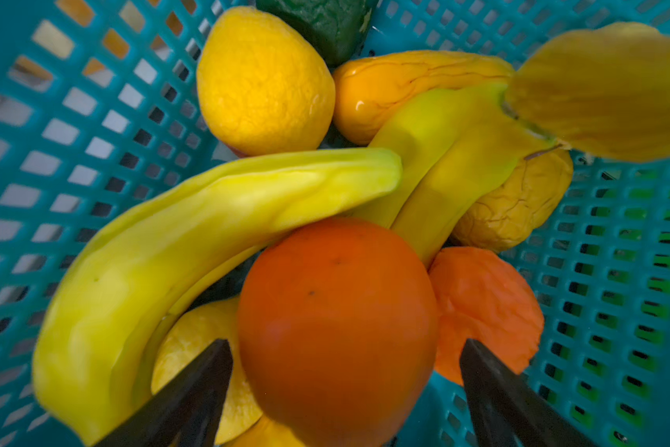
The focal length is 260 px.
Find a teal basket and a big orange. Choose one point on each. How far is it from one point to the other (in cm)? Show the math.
Teal basket: pixel (86, 131), depth: about 8.8 cm
Big orange: pixel (337, 316), depth: about 7.5 cm
Offset across the image: about 9.9 cm
Depth offset = 8.8 - 7.5 = 1.3 cm
Total distance = sqrt(offset across the image^2 + depth offset^2) = sqrt(9.9^2 + 1.3^2) = 10.0 cm
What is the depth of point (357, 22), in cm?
13.2
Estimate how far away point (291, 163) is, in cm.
8.4
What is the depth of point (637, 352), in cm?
11.6
